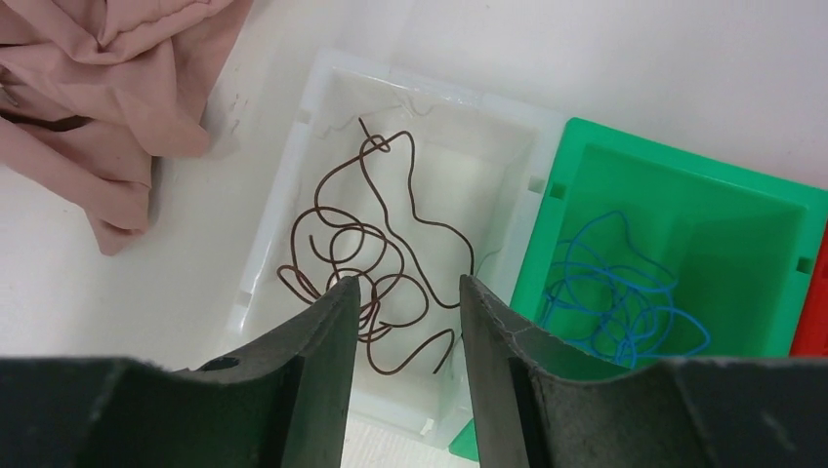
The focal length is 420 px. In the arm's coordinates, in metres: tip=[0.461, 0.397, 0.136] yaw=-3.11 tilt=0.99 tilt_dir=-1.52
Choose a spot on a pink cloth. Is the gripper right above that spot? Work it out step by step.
Pink cloth: at (110, 60)
Going straight down, the gripper lands at: (416, 280)
Error right in the picture ≈ -0.174 m
Error up in the picture ≈ 0.126 m
Picture right, in the arm's axes = (cos(yaw), sin(yaw)) = (cos(-3.11), sin(-3.11)) = (-1.000, -0.032)
Picture up, in the arm's axes = (-sin(yaw), cos(yaw)) = (0.032, -1.000)
Move = error right · picture right + error up · picture up = -0.174 · (-1.000, -0.032) + 0.126 · (0.032, -1.000) = (0.178, -0.120) m
New position = tip + move = (0.461, 0.397) + (0.178, -0.120) = (0.639, 0.277) m
Length of the move = √(0.178² + (-0.120)²) = 0.215 m
Lined up (within 0.02 m)? 0.215 ≥ 0.02, so no
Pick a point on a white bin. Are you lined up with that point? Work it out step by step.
White bin: at (487, 136)
Going straight down, the gripper lands at: (416, 280)
Error right in the picture ≈ 0.039 m
Error up in the picture ≈ 0.076 m
Picture right, in the arm's axes = (cos(yaw), sin(yaw)) = (cos(-3.11), sin(-3.11)) = (-1.000, -0.032)
Picture up, in the arm's axes = (-sin(yaw), cos(yaw)) = (0.032, -1.000)
Move = error right · picture right + error up · picture up = 0.039 · (-1.000, -0.032) + 0.076 · (0.032, -1.000) = (-0.037, -0.077) m
New position = tip + move = (0.461, 0.397) + (-0.037, -0.077) = (0.424, 0.320) m
Length of the move = √((-0.037)² + (-0.077)²) = 0.085 m
Lined up (within 0.02 m)? 0.085 ≥ 0.02, so no
